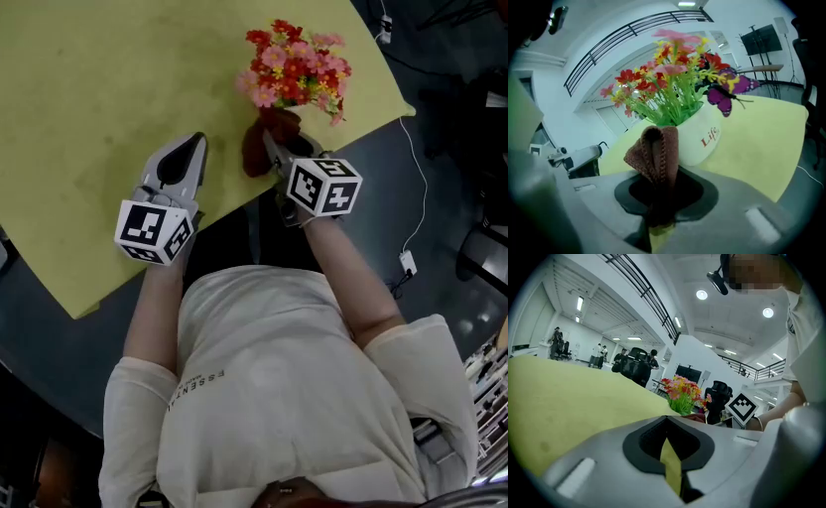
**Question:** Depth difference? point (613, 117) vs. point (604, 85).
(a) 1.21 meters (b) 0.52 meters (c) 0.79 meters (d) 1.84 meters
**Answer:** (d)

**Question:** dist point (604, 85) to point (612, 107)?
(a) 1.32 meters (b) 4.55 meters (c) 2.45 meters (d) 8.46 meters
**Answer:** (c)

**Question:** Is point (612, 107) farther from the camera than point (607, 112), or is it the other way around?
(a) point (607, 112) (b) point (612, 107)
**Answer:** (b)

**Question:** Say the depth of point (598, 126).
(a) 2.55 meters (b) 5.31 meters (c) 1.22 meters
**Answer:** (a)

